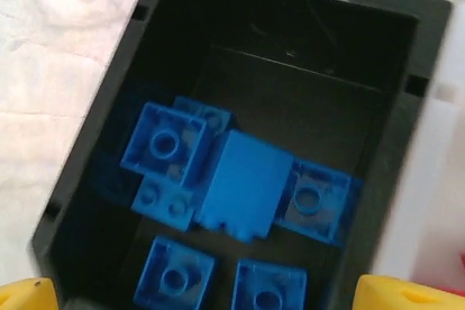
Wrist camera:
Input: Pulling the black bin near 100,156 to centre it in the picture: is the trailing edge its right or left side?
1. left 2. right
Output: 1. left
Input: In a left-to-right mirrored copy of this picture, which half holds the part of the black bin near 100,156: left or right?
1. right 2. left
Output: 1. right
